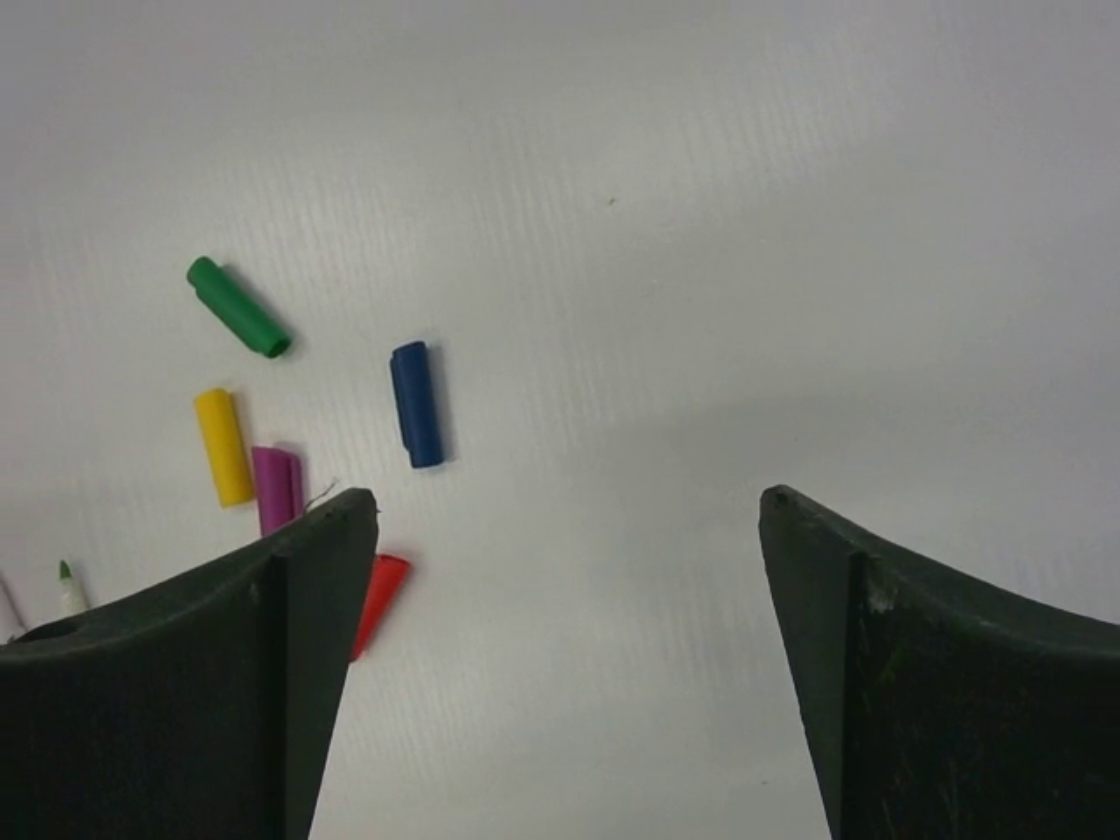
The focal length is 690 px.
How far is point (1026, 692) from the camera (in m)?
0.062
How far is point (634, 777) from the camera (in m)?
0.232
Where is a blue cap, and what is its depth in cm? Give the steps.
Location: (413, 392)
Opposite edges: (406, 344), (425, 466)
Apparent size = sqrt((425 - 406)^2 + (466 - 344)^2) = 123 px
Actual size ≈ 4.1 cm
Depth = focal length * actual size / apparent size = 690 * 4.1 / 123 = 23.0 cm
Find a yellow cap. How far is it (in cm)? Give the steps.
Location: (216, 410)
Opposite edges: (210, 390), (238, 502)
Apparent size = sqrt((238 - 210)^2 + (502 - 390)^2) = 115 px
Actual size ≈ 4.1 cm
Depth = focal length * actual size / apparent size = 690 * 4.1 / 115 = 24.6 cm
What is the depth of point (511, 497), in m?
0.233
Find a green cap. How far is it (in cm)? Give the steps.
Location: (216, 289)
Opposite edges: (191, 265), (280, 354)
Apparent size = sqrt((280 - 191)^2 + (354 - 265)^2) = 126 px
Actual size ≈ 4.3 cm
Depth = focal length * actual size / apparent size = 690 * 4.3 / 126 = 23.5 cm
